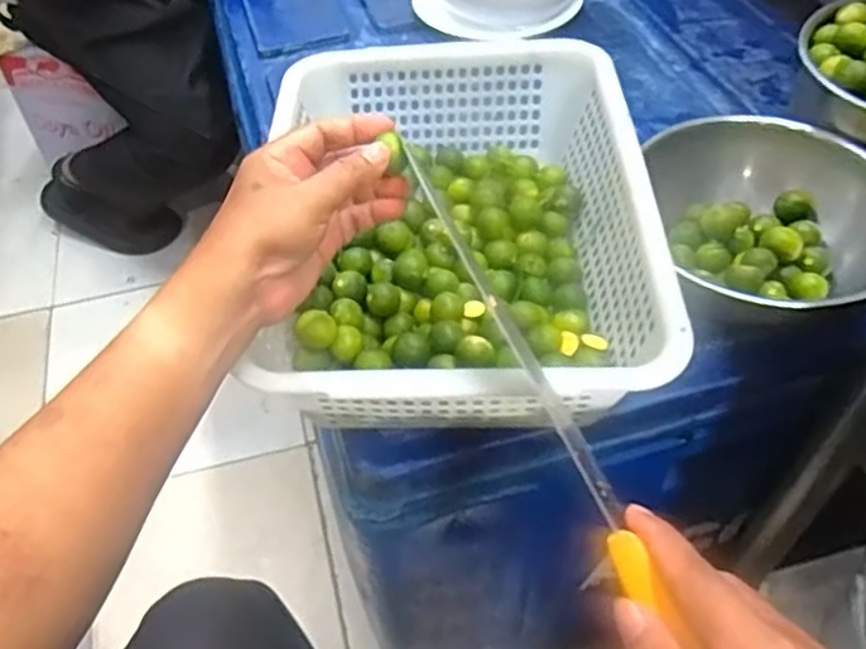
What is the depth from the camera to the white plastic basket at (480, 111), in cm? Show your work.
Edge pixels: (240, 362), (689, 362)
True size parallel to the image plane ≈ 32.9 cm
Size in the image = 689 - 240 = 449 px
Focal length ≈ 760 px
Distance = focal length · true size / size in the image = 760 · 32.9 / 449 = 55.7 cm
